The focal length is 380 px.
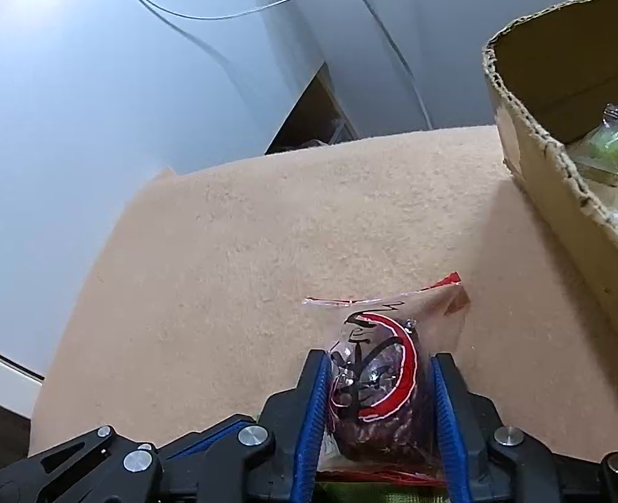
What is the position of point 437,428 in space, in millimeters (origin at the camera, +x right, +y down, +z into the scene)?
(34, 49, 93)

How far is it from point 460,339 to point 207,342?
122mm

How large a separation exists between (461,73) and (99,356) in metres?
0.604

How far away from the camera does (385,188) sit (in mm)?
178

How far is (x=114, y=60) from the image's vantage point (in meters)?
0.338

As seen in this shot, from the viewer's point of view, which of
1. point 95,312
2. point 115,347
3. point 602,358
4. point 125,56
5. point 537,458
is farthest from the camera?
point 125,56

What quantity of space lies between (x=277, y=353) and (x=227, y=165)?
16.3 cm

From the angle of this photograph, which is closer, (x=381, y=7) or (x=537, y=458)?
(x=537, y=458)

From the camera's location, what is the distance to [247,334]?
17.4 centimetres

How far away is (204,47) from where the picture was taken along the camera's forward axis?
1.407 ft

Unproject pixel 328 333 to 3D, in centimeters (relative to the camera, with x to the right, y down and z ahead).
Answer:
(0.7, 3.3, 15.1)

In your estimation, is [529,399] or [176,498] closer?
[176,498]

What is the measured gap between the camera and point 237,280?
198 mm

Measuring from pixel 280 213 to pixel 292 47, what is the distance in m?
0.466

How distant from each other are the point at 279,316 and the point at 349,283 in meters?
0.036

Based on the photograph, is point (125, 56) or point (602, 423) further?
point (125, 56)

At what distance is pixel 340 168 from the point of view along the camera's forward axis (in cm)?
20.3

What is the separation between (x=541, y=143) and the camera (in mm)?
73

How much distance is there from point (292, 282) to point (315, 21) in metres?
0.552

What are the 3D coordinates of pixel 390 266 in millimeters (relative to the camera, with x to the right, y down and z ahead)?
(33, 6, 152)

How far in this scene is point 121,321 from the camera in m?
0.244

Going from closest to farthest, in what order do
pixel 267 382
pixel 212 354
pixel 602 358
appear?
pixel 602 358
pixel 267 382
pixel 212 354

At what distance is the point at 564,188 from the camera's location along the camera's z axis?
0.070 metres
